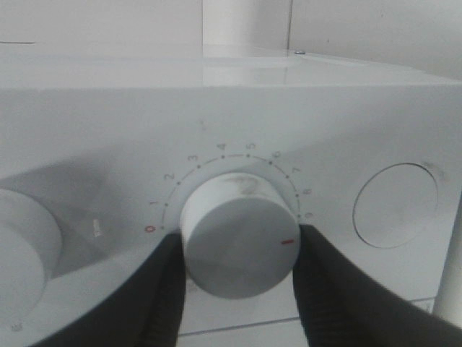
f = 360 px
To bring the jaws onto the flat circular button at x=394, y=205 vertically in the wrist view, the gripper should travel 15 millimeters up.
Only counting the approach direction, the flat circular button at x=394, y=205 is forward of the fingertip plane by 23 millimeters.
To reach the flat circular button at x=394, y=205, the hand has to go right.
